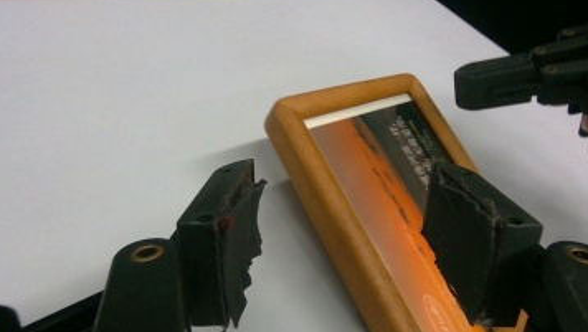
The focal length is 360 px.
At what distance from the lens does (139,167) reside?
8.53 inches

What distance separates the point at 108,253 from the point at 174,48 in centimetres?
18.5

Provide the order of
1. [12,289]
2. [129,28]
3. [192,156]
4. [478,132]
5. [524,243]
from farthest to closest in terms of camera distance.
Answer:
[478,132] → [129,28] → [192,156] → [12,289] → [524,243]

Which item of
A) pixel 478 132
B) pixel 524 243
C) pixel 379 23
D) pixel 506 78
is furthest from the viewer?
pixel 379 23

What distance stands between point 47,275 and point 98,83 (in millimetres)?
140

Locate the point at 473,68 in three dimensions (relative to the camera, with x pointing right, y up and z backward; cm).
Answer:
(10.5, 5.7, -20.7)

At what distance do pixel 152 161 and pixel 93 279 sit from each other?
0.255 ft

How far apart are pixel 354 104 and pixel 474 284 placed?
152mm

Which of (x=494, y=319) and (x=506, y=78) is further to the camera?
(x=506, y=78)

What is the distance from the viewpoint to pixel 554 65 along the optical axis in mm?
188

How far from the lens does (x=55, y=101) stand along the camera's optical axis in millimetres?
233

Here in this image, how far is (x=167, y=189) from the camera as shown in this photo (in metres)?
0.212

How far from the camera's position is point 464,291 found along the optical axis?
8.1 cm

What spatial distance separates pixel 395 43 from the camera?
41.7cm

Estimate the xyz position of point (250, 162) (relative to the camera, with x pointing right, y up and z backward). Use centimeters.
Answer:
(-1.2, 0.1, -10.1)

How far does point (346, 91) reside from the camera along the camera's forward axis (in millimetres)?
212

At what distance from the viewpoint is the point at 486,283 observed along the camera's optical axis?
0.073 m

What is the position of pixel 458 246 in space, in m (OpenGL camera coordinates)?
(0.039, -0.019, -0.084)

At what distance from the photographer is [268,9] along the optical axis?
390 mm

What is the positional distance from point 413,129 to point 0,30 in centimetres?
29.4

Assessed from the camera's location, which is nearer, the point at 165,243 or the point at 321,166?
the point at 165,243

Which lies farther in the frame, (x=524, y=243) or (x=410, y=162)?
(x=410, y=162)

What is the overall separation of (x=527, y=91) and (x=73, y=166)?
25.9 cm
